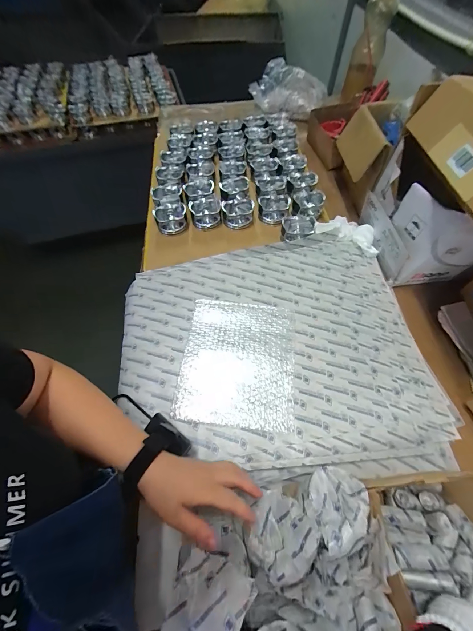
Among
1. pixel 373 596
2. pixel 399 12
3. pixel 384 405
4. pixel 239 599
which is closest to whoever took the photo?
pixel 239 599

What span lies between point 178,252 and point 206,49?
6.829ft

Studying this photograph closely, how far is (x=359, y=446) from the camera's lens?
1.392 feet

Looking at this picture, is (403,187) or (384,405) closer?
(384,405)

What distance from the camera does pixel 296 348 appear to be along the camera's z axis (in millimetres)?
511

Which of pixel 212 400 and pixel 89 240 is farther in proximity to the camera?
pixel 89 240

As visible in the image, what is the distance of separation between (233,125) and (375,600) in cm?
119.6

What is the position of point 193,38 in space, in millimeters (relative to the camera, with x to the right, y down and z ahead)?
(-290, -1847, 1758)

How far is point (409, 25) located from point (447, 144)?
2.773 feet

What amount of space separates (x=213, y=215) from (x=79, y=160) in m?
1.095

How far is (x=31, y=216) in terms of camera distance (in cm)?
160.3

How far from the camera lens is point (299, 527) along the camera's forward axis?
33.8cm

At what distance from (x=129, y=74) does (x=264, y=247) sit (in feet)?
5.112

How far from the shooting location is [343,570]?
32.1 centimetres

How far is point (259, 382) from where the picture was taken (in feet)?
1.553

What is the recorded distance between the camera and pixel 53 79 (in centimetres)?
134.7

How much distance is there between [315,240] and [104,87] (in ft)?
4.854

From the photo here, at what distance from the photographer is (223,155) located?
2.721 ft

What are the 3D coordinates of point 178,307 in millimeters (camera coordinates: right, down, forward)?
(-126, -18, 572)

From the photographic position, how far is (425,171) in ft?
1.590

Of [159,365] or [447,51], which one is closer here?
[159,365]

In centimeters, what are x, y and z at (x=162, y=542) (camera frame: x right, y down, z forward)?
(-10.9, 33.5, 38.9)

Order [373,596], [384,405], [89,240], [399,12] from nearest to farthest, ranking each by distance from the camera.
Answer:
1. [373,596]
2. [384,405]
3. [399,12]
4. [89,240]
